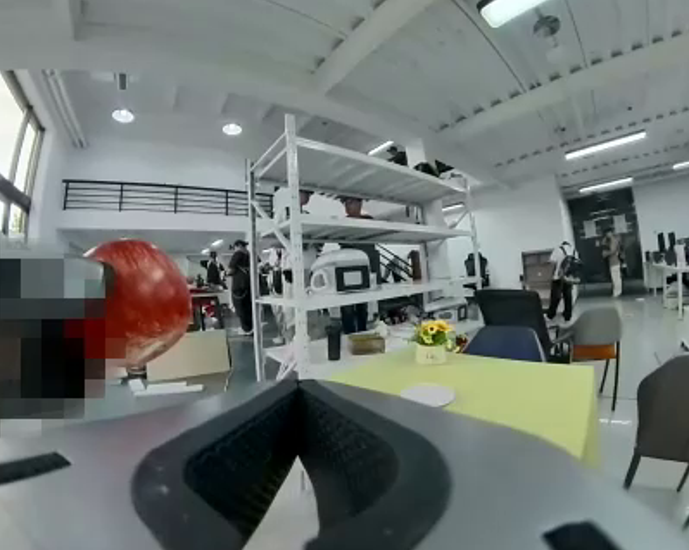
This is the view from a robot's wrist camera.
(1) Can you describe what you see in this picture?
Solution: A bright indoor workspace with a white metal shelving unit, a table with a yellow-green cover and a pot of yellow flowers, several chairs, people in the background, and a round red object on the left.
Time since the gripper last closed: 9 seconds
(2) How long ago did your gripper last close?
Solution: 9 seconds ago
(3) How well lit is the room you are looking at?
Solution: Brightly lit
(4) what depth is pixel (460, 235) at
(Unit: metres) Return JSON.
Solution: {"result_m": 2.28}
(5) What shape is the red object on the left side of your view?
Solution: Roughly round
